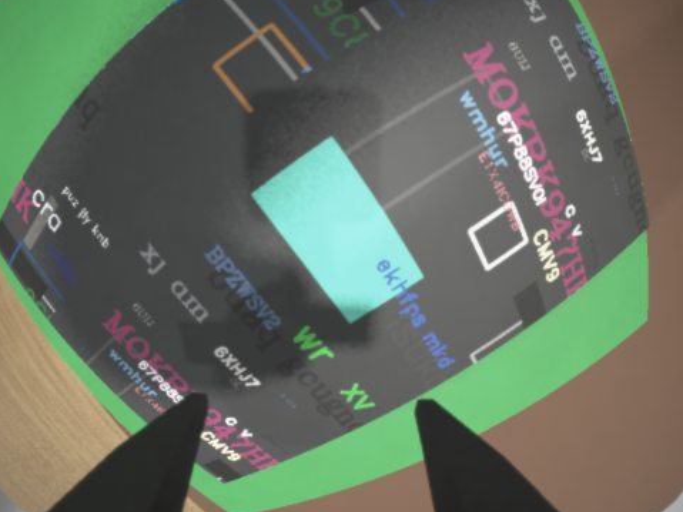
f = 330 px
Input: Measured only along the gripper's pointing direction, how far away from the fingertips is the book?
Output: The book: 4.1 cm.
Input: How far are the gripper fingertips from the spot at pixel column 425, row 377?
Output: Something like 6.4 cm.
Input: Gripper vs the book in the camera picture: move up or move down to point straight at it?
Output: Move the hand up.
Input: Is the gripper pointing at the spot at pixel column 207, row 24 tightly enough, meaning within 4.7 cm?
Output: nope
